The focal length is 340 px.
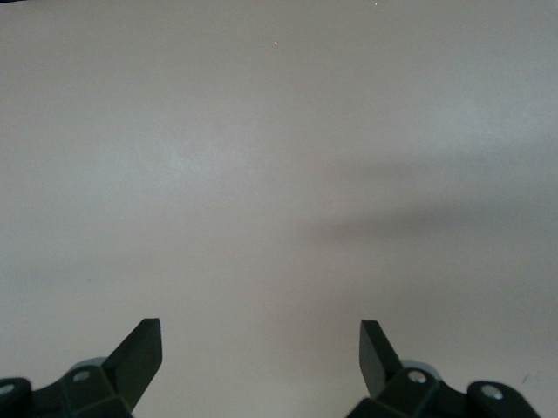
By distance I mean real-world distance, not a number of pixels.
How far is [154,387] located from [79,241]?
1.015 feet

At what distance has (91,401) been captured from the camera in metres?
0.09

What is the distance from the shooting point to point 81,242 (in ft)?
1.87

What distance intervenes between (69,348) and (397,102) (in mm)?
697

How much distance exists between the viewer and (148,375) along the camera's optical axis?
131 millimetres

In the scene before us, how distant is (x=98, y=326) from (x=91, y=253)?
5.16 inches

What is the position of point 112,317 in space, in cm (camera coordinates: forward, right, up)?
(58.7, -29.4, -18.1)

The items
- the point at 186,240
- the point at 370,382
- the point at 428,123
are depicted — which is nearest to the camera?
the point at 370,382

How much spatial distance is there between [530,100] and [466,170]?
129 millimetres

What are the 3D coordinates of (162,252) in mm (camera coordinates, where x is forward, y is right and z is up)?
(563, -198, -66)

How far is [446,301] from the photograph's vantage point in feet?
1.78

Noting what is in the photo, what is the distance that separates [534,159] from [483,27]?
206mm

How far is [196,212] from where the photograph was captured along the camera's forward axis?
0.55 m

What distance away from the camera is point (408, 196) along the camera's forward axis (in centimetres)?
52.0

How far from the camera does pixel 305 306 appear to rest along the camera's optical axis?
561 mm

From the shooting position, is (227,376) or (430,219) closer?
(430,219)

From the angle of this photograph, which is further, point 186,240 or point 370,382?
point 186,240

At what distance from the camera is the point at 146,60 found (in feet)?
1.70

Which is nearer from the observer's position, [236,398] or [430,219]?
[430,219]

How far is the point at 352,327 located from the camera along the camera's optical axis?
0.60 metres

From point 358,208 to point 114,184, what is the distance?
39.6 cm

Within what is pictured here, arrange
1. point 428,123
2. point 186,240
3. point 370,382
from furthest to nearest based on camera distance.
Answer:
point 186,240 → point 428,123 → point 370,382

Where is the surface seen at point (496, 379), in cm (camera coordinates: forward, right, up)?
(59.8, 38.2, -29.5)
